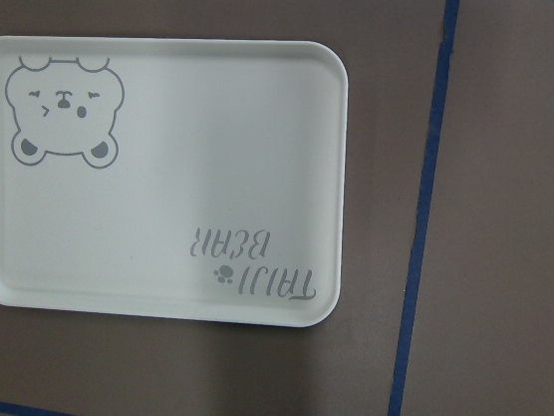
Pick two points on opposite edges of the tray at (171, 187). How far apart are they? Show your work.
Real size ≈ 22.5 cm
Edge pixels: (168, 316), (174, 39)
Size in pixels = √((174 - 168)² + (316 - 39)²) = 277 px
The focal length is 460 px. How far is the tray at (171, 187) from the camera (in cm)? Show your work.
Distance from the camera = focal length × real size / size in pixels = 460 × 22.5 / 277 = 37.4 cm
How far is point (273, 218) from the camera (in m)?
0.371
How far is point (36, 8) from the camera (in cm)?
37.7
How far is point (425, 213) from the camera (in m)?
0.362
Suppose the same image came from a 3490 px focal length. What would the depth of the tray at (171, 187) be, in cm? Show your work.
Distance from the camera = focal length × real size / size in pixels = 3490 × 22.5 / 277 = 283.5 cm
